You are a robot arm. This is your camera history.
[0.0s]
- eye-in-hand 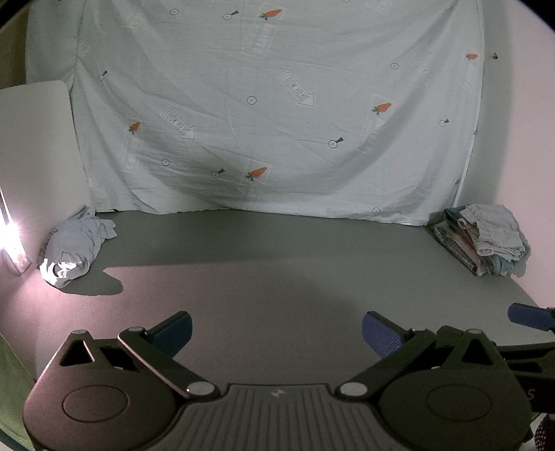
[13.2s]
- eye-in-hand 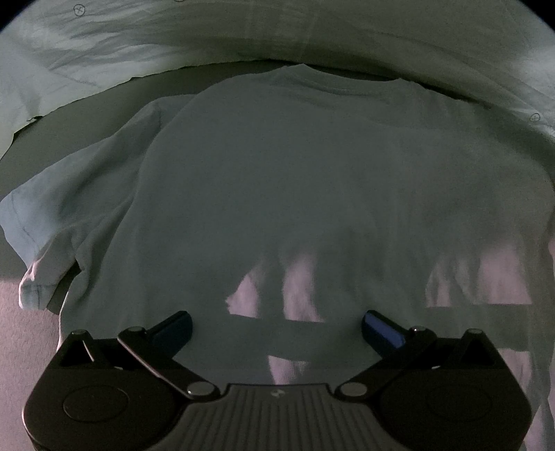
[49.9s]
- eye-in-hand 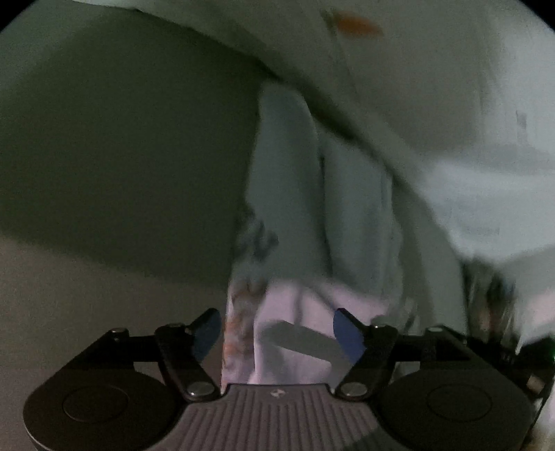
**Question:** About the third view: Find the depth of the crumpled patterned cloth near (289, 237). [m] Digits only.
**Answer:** 0.25

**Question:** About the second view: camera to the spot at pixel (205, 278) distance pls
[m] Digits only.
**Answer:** 0.15

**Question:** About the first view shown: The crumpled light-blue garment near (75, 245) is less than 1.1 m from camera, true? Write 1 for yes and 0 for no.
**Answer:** 1

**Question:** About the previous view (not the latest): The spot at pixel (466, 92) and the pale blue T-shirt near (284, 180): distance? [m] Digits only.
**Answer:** 0.37

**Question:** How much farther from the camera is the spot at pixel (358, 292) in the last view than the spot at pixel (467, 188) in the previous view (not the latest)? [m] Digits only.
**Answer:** 0.07

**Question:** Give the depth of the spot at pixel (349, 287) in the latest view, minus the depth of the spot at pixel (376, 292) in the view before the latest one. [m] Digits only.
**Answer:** 0.11

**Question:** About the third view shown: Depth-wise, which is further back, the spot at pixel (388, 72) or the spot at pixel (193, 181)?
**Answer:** spot at pixel (388, 72)

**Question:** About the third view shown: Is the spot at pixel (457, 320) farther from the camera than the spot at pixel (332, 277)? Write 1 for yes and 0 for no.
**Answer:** 1

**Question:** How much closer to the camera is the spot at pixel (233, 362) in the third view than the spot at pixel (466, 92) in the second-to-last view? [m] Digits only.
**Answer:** 0.10

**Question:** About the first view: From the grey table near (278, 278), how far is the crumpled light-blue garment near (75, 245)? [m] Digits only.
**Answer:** 0.62

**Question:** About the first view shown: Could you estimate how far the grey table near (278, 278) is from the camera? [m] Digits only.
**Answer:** 0.58

